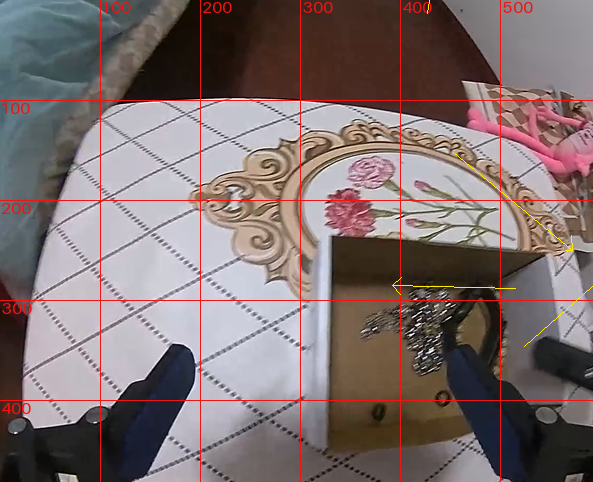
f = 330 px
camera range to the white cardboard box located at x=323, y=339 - 157 millimetres
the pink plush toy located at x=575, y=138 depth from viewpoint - 558 millimetres
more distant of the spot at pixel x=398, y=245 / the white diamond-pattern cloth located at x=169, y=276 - The white diamond-pattern cloth located at x=169, y=276
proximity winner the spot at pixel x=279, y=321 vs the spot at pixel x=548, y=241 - The spot at pixel x=279, y=321
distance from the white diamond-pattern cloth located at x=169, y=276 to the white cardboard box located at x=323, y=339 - 139 millimetres
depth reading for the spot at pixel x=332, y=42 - 1108 millimetres
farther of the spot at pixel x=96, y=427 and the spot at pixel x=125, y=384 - The spot at pixel x=125, y=384
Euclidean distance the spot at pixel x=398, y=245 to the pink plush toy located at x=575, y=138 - 779 millimetres
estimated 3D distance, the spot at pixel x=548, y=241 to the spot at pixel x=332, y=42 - 1154 millimetres
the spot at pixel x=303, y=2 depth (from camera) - 1259 millimetres
